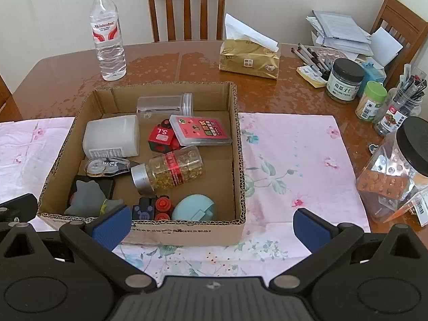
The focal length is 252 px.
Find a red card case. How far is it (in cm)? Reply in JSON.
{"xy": [201, 130], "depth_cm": 37.2}
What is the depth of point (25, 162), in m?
0.378
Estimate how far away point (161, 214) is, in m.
0.292
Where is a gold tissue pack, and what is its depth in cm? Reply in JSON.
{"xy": [250, 61], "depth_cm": 51.1}
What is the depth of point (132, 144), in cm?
35.3
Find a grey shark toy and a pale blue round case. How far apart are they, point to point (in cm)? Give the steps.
Grey shark toy: pixel (90, 197), depth ≈ 28.1 cm
Pale blue round case: pixel (195, 207), depth ≈ 30.3 cm
Gap in the image plane ≈ 13.0 cm
Depth gap = 30.3 − 28.1 = 2.2 cm
Straight-line distance = √(gap in the image plane² + depth gap²) = √(13.0² + 2.2²) = 13.2 cm
